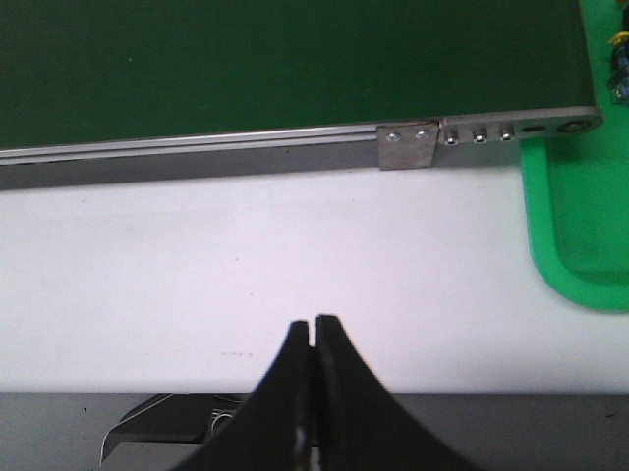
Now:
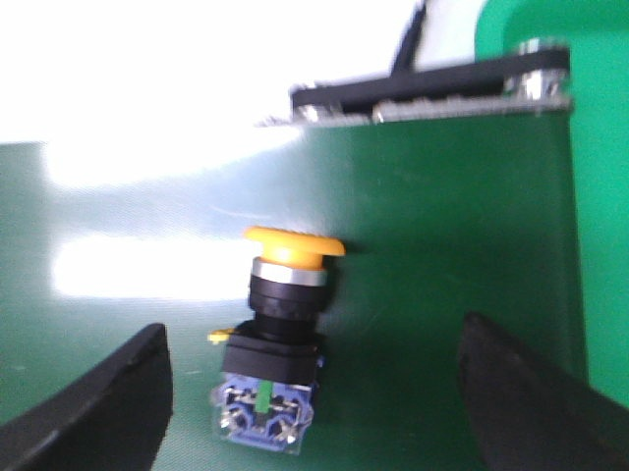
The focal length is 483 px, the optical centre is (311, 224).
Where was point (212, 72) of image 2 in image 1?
out of view
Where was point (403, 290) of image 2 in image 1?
out of view
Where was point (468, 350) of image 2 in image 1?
on the gripper
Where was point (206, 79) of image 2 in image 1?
out of view
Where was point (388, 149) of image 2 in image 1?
out of view
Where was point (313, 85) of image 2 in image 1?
out of view
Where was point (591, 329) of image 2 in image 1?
[594, 70]
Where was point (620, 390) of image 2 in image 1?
[621, 114]
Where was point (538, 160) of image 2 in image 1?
out of view
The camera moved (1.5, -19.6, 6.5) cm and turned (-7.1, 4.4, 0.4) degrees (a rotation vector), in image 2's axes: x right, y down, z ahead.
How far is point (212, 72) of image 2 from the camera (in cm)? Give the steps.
Same point in image 1: out of view, so can't triangulate
Depth ≈ 27.7 cm
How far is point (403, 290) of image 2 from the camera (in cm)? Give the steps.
Same point in image 1: out of view, so can't triangulate
Depth ≈ 19.5 cm
